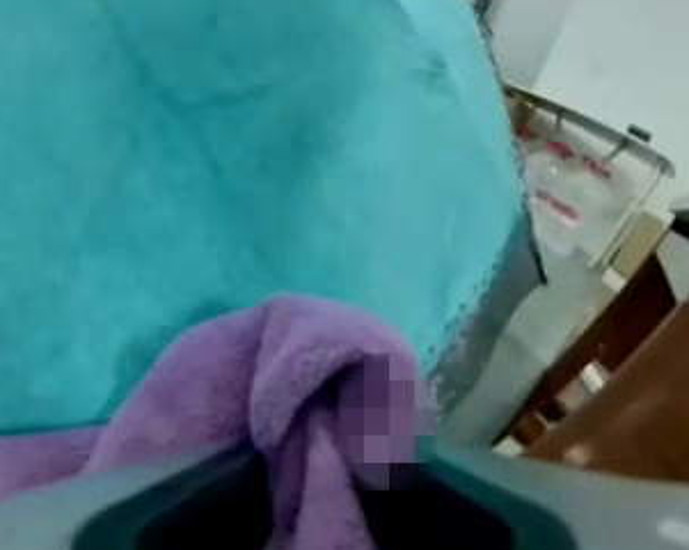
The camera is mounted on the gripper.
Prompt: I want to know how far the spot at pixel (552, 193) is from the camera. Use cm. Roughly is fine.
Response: ~184 cm

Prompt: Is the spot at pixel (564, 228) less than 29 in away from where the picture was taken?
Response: No

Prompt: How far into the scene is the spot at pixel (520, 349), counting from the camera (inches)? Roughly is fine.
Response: ~35 in

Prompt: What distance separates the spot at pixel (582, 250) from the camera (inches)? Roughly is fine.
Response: ~88 in

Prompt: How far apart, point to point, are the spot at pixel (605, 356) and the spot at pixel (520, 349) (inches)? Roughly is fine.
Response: ~9 in

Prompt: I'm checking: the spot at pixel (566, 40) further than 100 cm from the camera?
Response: Yes

